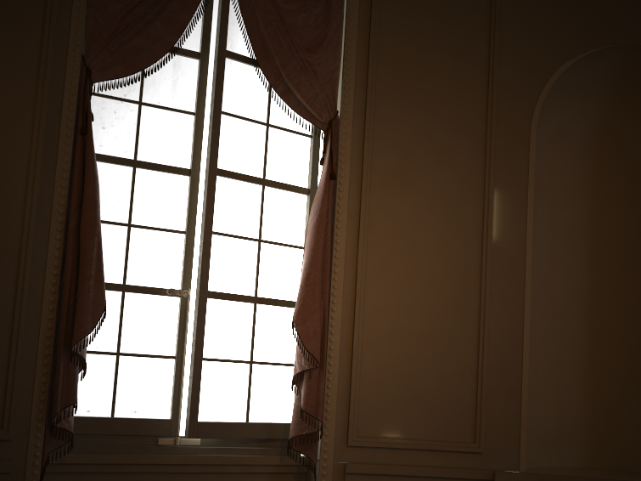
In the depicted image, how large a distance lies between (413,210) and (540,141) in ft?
2.87

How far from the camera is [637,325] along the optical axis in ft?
13.7

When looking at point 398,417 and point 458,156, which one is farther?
point 458,156

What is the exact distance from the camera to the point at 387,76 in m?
4.07

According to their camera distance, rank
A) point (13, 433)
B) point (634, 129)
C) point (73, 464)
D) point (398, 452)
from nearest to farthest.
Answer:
point (13, 433)
point (73, 464)
point (398, 452)
point (634, 129)

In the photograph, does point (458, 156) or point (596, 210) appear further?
point (596, 210)

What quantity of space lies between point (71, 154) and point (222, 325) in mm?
1075

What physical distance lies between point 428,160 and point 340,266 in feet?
2.45

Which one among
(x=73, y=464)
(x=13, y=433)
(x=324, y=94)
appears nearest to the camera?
(x=13, y=433)

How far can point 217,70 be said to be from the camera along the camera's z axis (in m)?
3.88

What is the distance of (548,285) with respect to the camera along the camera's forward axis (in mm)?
4194

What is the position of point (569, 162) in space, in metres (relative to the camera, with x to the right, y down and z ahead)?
(1.44, -0.45, 4.38)

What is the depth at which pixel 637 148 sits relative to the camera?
4349mm

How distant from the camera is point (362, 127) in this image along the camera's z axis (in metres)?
4.00

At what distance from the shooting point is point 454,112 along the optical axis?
13.4 ft

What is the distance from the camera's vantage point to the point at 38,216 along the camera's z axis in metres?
3.28

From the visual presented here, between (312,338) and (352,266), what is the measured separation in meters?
0.45

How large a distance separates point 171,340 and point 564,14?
8.87 ft

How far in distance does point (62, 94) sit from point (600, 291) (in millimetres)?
3024

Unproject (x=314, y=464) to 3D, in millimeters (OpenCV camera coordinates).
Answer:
(-30, 1110, 3672)

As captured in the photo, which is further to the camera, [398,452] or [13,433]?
[398,452]

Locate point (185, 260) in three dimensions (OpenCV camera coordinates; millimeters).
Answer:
(-678, 101, 3788)

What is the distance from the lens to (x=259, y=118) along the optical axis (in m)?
4.01
